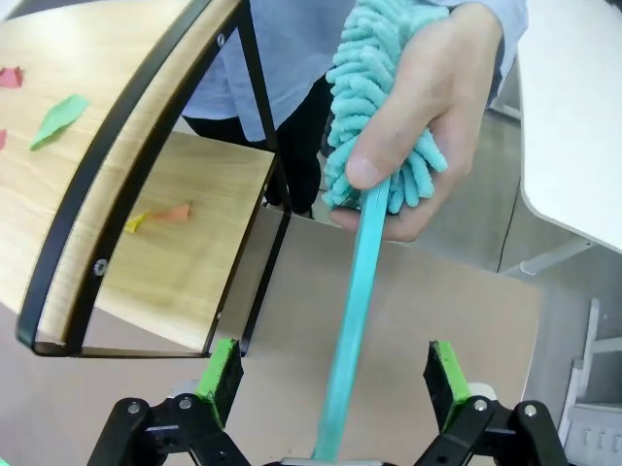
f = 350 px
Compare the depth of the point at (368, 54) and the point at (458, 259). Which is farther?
The point at (458, 259).
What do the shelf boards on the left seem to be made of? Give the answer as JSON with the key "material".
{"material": "wood or a wood-look board"}
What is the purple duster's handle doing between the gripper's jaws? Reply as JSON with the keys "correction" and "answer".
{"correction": "The duster is teal, not purple.", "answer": "Its handle extends down between the jaws."}
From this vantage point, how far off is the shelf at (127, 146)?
Approximately 132 mm.
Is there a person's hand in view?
Yes, there is.
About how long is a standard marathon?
A standard marathon is about 42.2 kilometres long.
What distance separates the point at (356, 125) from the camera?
Approximately 164 mm.
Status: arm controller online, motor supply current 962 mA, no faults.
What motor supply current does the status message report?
The reported motor supply current is 962 mA.
